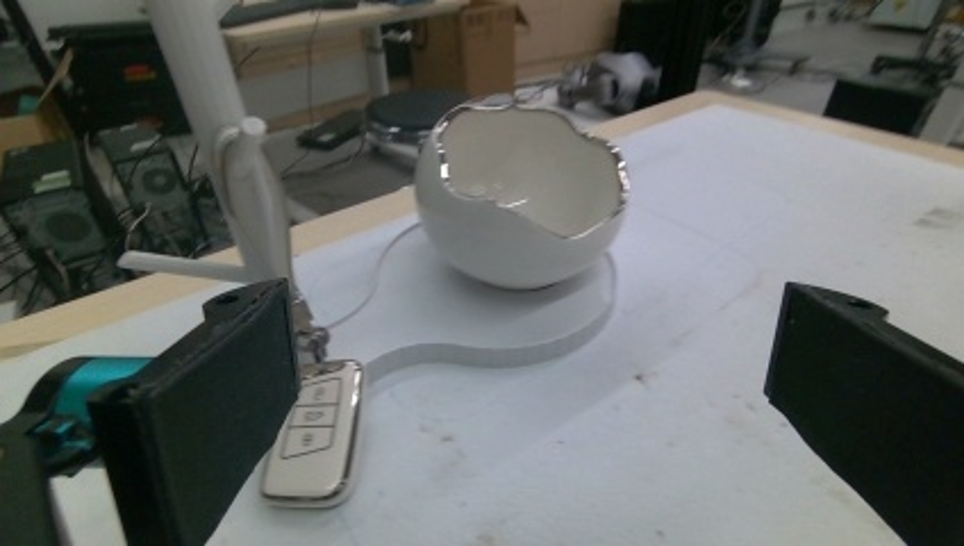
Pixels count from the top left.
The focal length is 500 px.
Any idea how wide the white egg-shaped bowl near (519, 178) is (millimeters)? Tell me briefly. Maybe 130 mm.
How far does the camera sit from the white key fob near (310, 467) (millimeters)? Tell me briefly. 232 mm or so.
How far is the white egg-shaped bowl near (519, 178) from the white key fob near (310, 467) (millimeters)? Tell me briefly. Around 233 mm.
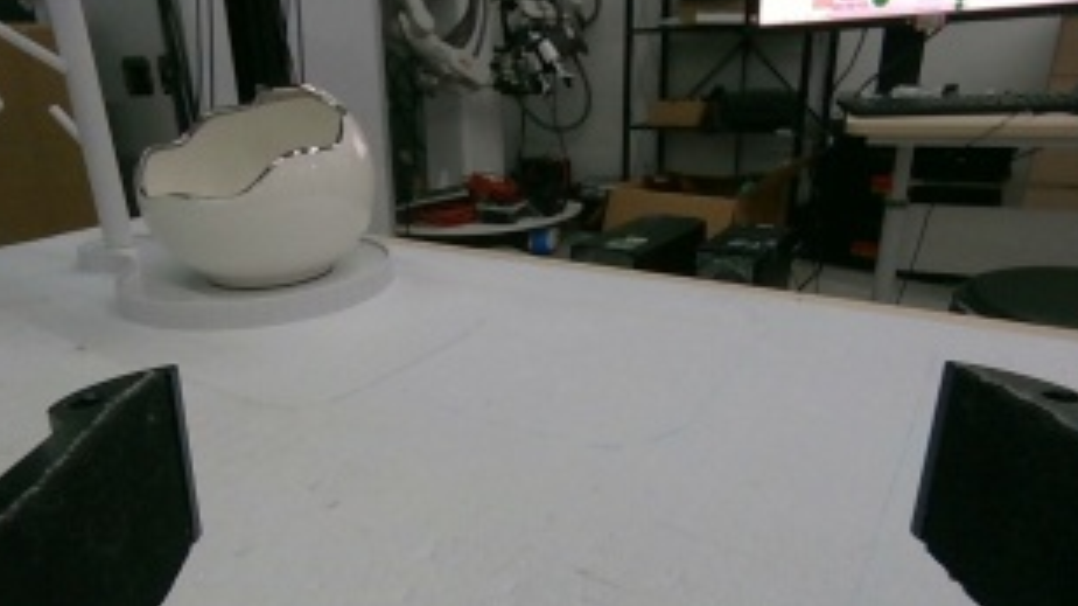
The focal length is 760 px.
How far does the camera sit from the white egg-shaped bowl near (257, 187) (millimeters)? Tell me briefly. 382 mm or so.
